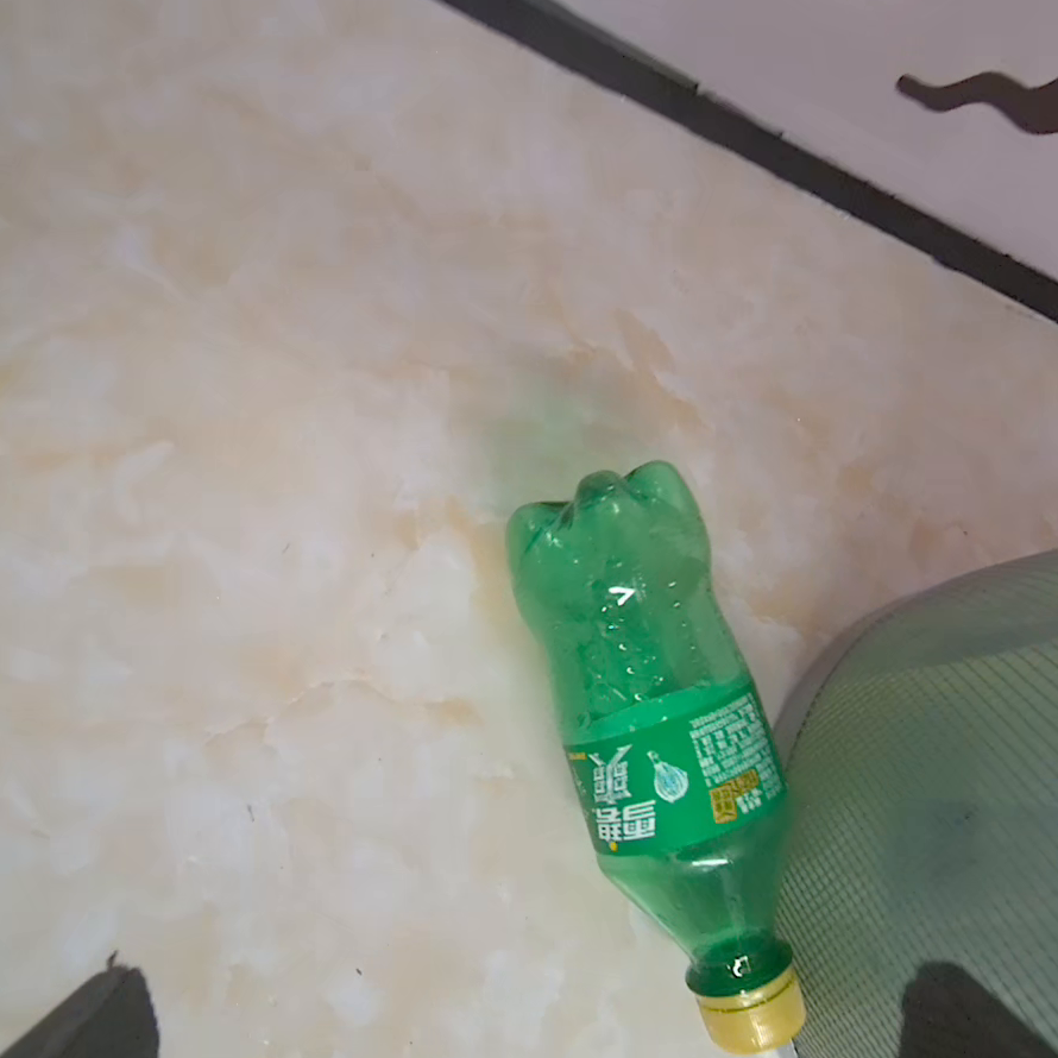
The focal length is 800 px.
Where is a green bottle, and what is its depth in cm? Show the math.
Pixel: (668, 743)
Endpoints: (578, 794), (769, 734)
Size in the image = sqrt((769 - 578)^2 + (794 - 734)^2) = 200 px
True size ≈ 5.7 cm
Depth = focal length * true size / size in the image = 800 * 5.7 / 200 = 22.8 cm
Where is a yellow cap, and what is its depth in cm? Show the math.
Pixel: (756, 1021)
Endpoints: (707, 1031), (803, 1002)
Size in the image = sqrt((803 - 707)^2 + (1031 - 1002)^2) = 100 px
True size ≈ 2.9 cm
Depth = focal length * true size / size in the image = 800 * 2.9 / 100 = 23.2 cm
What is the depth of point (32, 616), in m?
0.234
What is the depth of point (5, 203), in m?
0.250
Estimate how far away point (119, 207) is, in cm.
25.9
